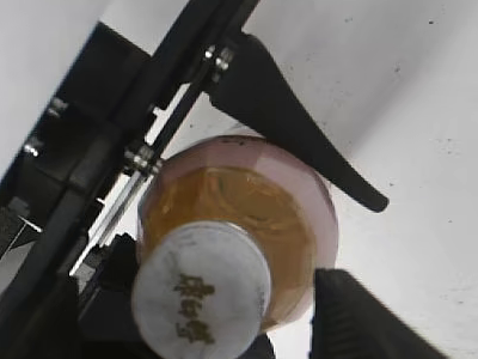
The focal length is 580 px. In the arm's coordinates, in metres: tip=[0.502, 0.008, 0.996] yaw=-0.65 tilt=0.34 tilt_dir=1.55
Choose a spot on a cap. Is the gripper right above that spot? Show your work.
Cap: at (200, 296)
Where the gripper would land: (203, 302)
Offset right in the image: about -0.001 m
Offset up in the image: about 0.001 m
Image right, in the arm's axes = (cos(yaw), sin(yaw)) = (cos(-0.65), sin(-0.65)) = (0.796, -0.605)
Image up, in the arm's axes = (-sin(yaw), cos(yaw)) = (0.605, 0.796)
Move = offset right * image right + offset up * image up = -0.001 * (0.796, -0.605) + 0.001 * (0.605, 0.796) = (0.000, 0.001) m
New position = tip + move = (0.502, 0.008) + (0.000, 0.001) = (0.502, 0.009) m
Distance to move = sqrt(0.000^2 + 0.001^2) = 0.001 m
Lined up (within 0.02 m)? 0.001 < 0.02, so yes
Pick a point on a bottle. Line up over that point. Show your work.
Bottle: at (247, 210)
Where the gripper would land: (203, 302)
Offset right in the image: about 0.005 m
Offset up in the image: about 0.013 m
Image right, in the arm's axes = (cos(yaw), sin(yaw)) = (cos(-0.65), sin(-0.65)) = (0.796, -0.605)
Image up, in the arm's axes = (-sin(yaw), cos(yaw)) = (0.605, 0.796)
Move = offset right * image right + offset up * image up = 0.005 * (0.796, -0.605) + 0.013 * (0.605, 0.796) = (0.012, 0.007) m
New position = tip + move = (0.502, 0.008) + (0.012, 0.007) = (0.514, 0.015) m
Distance to move = sqrt(0.012^2 + 0.007^2) = 0.014 m
Lined up before moving (within 0.02 m)? 0.014 < 0.02, so yes
